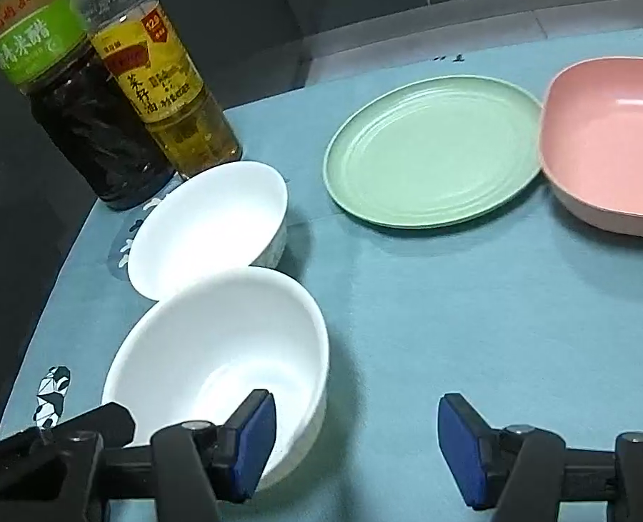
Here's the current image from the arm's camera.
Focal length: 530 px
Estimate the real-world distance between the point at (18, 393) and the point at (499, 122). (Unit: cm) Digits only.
37.5
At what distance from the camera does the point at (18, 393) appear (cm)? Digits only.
32.9
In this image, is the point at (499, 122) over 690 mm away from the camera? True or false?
false
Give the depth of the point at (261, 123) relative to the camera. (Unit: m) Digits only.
0.420
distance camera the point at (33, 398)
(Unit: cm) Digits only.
31.8
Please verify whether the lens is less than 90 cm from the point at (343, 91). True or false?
true
